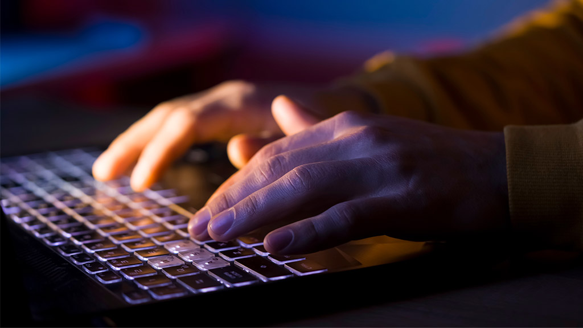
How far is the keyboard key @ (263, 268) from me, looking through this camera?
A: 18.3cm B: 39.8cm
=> B: 39.8cm
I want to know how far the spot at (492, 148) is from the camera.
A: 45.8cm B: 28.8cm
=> A: 45.8cm
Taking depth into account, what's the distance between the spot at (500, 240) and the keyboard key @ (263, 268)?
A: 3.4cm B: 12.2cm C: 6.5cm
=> B: 12.2cm
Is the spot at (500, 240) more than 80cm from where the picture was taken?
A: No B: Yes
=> A: No
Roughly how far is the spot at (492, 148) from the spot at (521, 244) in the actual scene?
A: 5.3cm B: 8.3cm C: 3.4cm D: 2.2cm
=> A: 5.3cm
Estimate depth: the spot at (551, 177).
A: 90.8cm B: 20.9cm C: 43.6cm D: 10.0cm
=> C: 43.6cm
